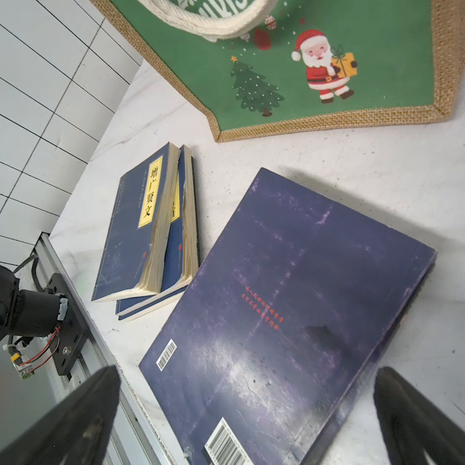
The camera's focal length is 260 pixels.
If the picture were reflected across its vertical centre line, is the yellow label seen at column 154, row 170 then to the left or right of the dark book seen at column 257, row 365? Right.
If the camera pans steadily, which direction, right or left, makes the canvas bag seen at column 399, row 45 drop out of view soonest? Left.
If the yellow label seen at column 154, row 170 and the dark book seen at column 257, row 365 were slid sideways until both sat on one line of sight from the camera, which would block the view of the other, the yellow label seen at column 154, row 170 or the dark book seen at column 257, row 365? The dark book.
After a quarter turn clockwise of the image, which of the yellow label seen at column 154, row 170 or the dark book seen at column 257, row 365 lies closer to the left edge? The dark book.
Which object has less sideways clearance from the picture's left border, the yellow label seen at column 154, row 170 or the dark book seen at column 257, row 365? The yellow label.
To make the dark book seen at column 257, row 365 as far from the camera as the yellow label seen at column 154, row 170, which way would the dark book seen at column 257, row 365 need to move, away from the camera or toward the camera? Away from the camera.
